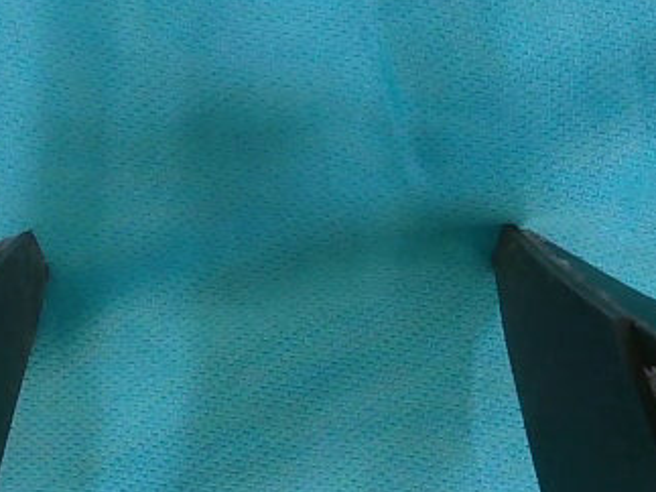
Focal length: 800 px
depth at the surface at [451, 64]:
15.0 cm
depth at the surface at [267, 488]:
16.1 cm
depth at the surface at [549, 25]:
15.0 cm
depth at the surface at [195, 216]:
15.2 cm
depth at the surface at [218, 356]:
15.6 cm
